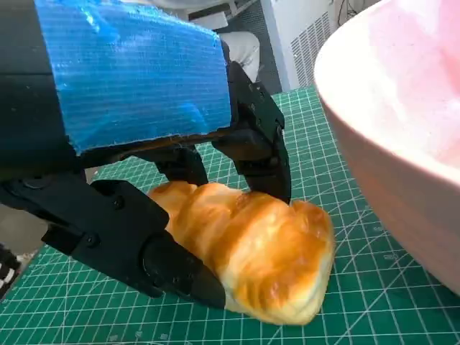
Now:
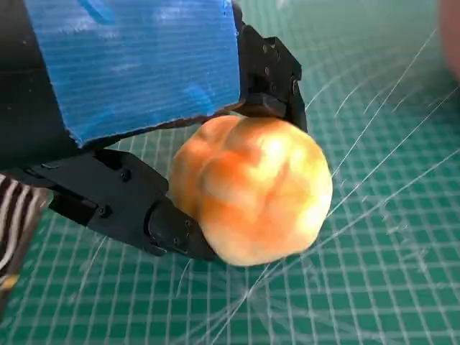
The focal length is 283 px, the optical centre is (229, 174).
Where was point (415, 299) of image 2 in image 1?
out of view
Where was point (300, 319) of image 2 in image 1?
out of view
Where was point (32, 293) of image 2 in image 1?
out of view
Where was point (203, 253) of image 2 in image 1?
on the gripper
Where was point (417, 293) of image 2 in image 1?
out of view
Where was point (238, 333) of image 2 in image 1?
out of view
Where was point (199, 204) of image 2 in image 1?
moved
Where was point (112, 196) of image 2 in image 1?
on the gripper
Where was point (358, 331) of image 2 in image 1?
out of view
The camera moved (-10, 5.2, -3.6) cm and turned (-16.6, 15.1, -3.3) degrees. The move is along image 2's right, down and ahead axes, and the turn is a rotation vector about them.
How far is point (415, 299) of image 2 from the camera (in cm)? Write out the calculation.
Match in image 1: out of view, so can't triangulate
Depth ≈ 12.8 cm
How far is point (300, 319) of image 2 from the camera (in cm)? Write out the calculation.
Match in image 1: out of view, so can't triangulate
Depth ≈ 12.8 cm
